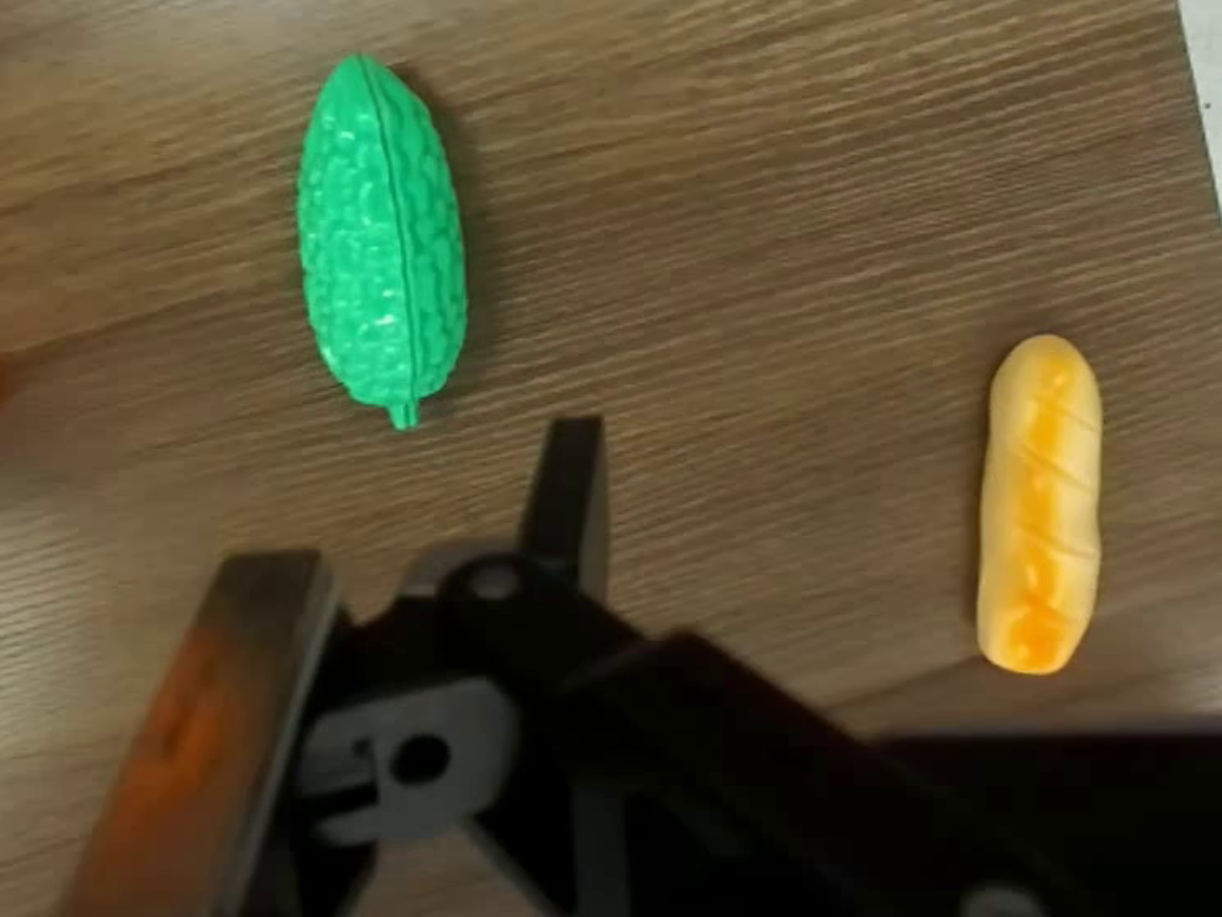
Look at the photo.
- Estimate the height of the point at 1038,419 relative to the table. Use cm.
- ~2.1 cm
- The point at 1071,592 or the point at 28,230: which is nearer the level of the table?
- the point at 28,230
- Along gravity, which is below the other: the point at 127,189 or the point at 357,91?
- the point at 127,189
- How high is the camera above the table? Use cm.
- ~34.7 cm
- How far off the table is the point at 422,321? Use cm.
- ~3.7 cm
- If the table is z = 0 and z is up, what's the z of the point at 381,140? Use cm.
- ~3.6 cm
